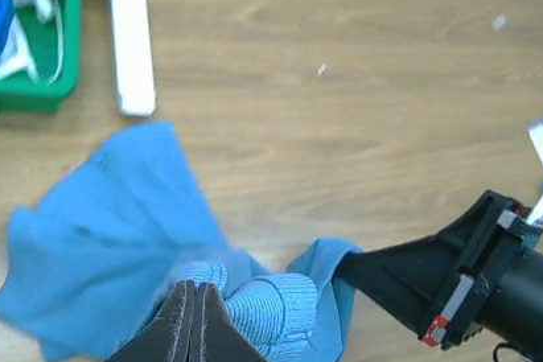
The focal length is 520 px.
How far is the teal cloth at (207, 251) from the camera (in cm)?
38.6
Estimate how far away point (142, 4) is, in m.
0.47
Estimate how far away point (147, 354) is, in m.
0.09
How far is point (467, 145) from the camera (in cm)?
56.0
